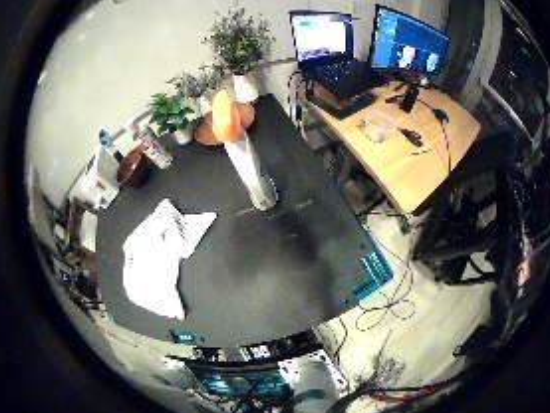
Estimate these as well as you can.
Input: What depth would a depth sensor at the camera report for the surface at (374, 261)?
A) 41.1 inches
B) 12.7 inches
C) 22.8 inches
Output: B)
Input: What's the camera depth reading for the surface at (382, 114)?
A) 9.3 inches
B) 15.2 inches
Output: B)
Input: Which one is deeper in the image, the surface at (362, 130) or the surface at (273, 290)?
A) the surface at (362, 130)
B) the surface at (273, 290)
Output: A)
